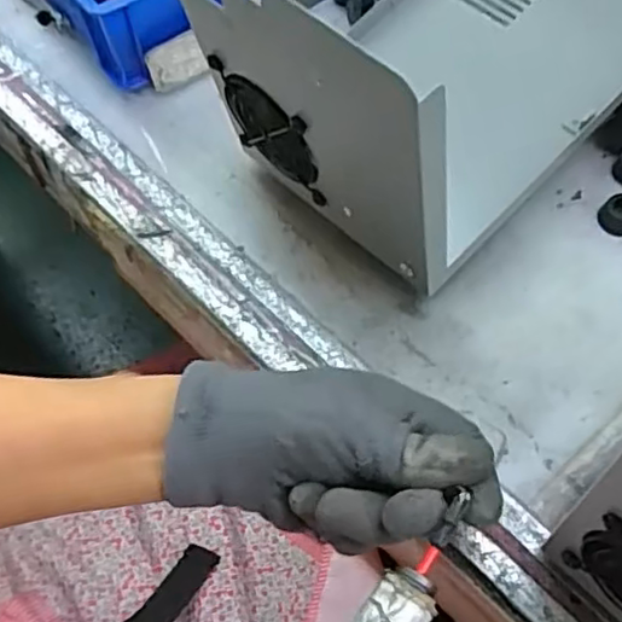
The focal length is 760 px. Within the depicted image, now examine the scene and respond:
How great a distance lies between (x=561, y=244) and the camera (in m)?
0.443

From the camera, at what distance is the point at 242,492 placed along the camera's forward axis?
31.4 cm

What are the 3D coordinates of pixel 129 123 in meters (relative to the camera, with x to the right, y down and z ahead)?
(-0.117, -0.118, 0.522)

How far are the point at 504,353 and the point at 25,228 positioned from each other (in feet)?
4.097

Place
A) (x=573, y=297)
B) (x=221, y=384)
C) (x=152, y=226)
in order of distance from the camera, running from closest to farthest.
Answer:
(x=221, y=384)
(x=573, y=297)
(x=152, y=226)

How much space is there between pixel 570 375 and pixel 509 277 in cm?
6.9

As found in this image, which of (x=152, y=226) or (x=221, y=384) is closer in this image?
(x=221, y=384)

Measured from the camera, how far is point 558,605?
333mm

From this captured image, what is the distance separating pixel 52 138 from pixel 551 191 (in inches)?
12.36

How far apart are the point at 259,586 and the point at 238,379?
0.223 meters

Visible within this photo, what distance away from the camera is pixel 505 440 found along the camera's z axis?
1.245 feet

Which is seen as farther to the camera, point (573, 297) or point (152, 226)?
point (152, 226)

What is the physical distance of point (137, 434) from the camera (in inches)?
12.69

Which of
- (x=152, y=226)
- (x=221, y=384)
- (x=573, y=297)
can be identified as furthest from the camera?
(x=152, y=226)

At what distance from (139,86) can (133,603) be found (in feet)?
1.099

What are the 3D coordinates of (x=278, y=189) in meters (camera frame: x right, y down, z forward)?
(-0.019, -0.071, 0.476)

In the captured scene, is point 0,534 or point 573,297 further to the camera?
point 0,534

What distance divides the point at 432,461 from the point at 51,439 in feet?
0.525

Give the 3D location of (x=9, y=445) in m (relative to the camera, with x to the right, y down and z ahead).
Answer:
(-0.126, 0.058, 0.318)

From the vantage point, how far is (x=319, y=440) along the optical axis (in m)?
0.298

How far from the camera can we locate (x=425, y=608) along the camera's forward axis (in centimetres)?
27.0

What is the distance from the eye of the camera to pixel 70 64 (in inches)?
21.71

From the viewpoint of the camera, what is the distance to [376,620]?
10.48 inches
